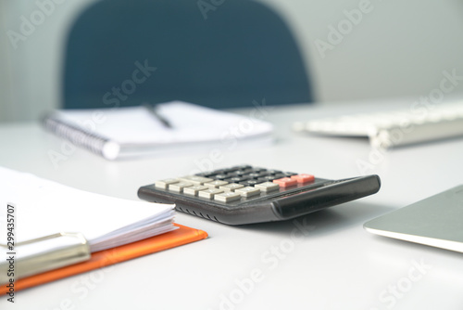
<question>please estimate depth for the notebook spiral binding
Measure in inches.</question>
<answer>around 35.1 inches</answer>
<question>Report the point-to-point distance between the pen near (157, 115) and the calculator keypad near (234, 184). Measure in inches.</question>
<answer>around 13.8 inches</answer>
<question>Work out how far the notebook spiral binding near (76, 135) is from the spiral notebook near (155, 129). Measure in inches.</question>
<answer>around 3.4 inches</answer>
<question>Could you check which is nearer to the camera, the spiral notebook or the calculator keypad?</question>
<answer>the calculator keypad</answer>
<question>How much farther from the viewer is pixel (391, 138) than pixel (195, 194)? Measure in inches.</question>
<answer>around 8.9 inches</answer>
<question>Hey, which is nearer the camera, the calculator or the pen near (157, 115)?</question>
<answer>the calculator</answer>
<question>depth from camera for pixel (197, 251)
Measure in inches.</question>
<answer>around 21.1 inches</answer>
